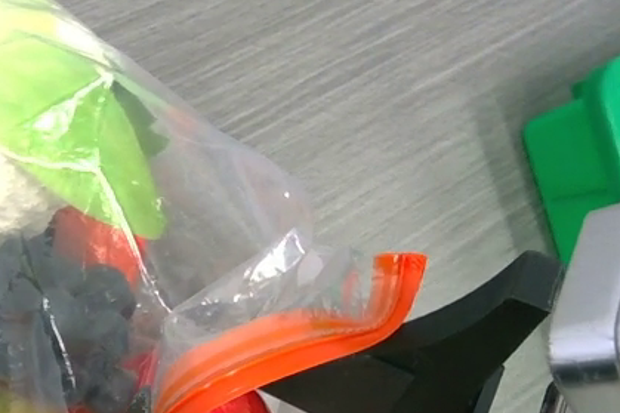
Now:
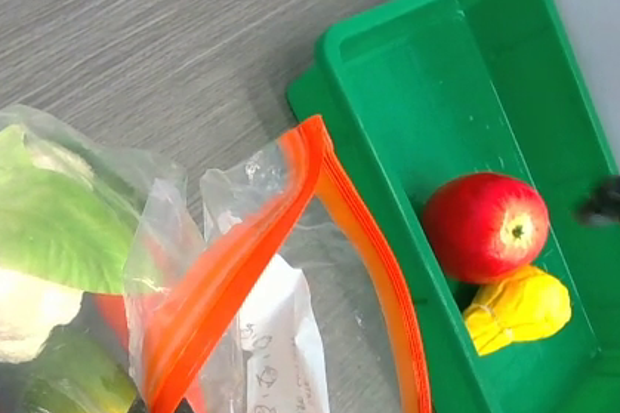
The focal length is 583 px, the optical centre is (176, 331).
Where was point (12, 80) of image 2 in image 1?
[228, 97]
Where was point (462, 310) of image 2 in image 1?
out of view
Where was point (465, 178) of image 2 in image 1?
out of view
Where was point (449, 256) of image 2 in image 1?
out of view
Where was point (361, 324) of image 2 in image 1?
hidden
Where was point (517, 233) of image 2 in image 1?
out of view
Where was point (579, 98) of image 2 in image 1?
out of view
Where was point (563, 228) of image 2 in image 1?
out of view
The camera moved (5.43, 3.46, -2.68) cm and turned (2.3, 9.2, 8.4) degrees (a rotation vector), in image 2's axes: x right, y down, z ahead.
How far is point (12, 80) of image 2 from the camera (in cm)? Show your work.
In image 1: (228, 97)
Lens distortion: small
Corrected for the turn = (228, 97) rotated by (-2.3, -9.2, -8.4) degrees = (102, 125)
Shift in x = 102 - 12 = 90 px
Pixels from centre = 102 - 176 = -74 px
Depth = (focal length × move right - pixels from centre × move ahead) / shift = (583 × 5.43 - (-74) × (-2.68)) / 90 = (3165.69 - 198.32) / 90 = 2967.37 / 90 = 33.0 cm
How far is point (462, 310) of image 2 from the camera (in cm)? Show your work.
In image 1: out of view, so can't triangulate
Depth ≈ 46.2 cm
